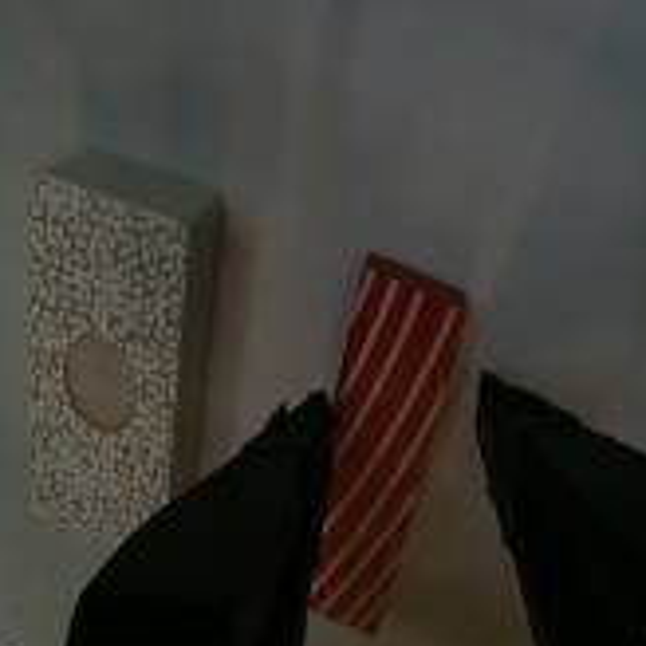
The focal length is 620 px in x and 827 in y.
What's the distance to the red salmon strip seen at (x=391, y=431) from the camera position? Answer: Its depth is about 146 mm.
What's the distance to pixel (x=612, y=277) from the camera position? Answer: Its depth is about 139 mm.
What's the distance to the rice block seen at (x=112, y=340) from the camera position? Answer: Its depth is about 153 mm.
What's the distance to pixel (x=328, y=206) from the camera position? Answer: Its depth is about 153 mm.
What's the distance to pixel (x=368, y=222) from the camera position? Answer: Its depth is about 151 mm.
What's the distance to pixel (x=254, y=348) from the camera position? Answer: Its depth is about 169 mm.
